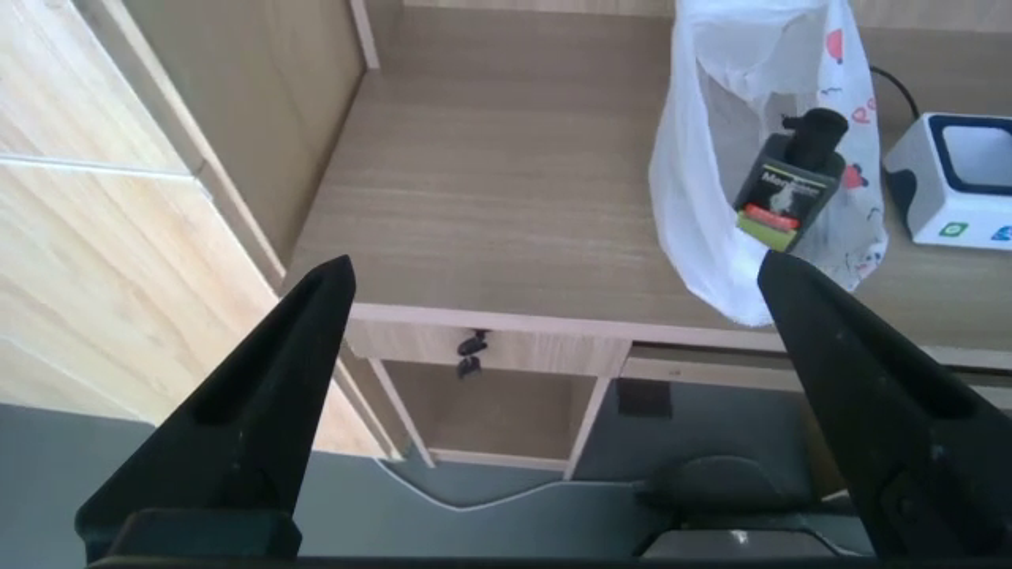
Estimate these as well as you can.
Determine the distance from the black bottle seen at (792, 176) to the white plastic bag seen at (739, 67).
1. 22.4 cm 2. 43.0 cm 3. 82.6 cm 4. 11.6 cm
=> 1
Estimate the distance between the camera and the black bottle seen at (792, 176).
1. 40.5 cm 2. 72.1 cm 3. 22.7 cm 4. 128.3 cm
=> 1
